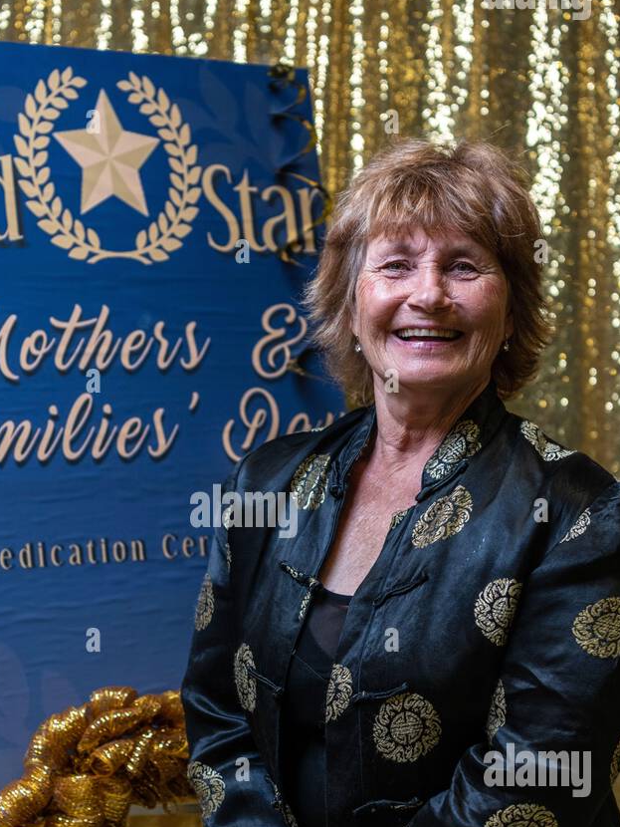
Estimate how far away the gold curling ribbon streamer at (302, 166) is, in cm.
219.1
